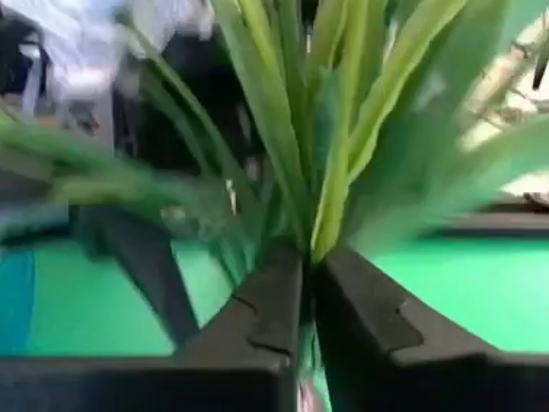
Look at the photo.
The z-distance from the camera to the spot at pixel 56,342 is 12.2 inches.
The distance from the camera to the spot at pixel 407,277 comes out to 16.1 inches.
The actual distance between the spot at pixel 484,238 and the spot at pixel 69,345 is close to 15.2 inches.
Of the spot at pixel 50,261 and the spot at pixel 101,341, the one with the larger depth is the spot at pixel 50,261.
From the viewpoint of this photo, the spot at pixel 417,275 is 16.2 inches away.
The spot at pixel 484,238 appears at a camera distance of 18.8 inches.
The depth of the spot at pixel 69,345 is 12.2 inches.
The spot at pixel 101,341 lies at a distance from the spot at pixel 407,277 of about 9.8 inches.
